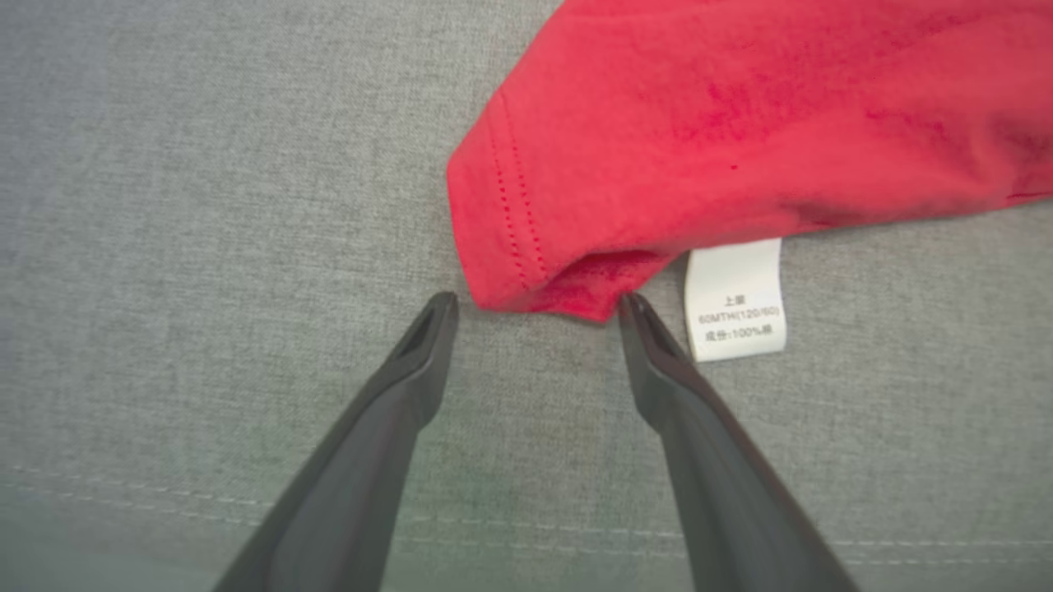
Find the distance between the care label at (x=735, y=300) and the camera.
That's 0.106 m.
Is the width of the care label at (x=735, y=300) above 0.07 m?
no
